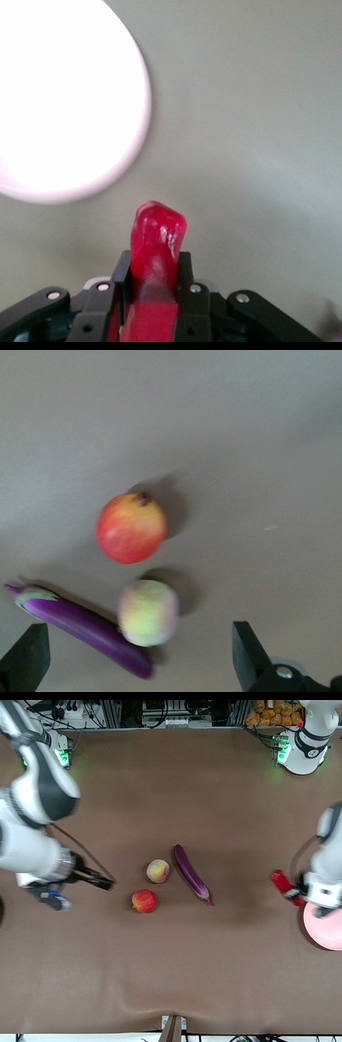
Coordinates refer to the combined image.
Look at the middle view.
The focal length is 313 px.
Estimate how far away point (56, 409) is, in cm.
36.3
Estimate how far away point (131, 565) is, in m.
0.42
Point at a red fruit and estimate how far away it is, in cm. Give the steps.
Pixel: (131, 527)
Edges: (105, 555), (155, 501)
Span in pixels = √((155 − 105)² + (555 − 501)²) = 74 px
True span ≈ 8.2 cm
Depth = focal length × true span / span in pixels = 313 × 8.2 / 74 = 34.7 cm
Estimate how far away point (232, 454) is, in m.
0.34
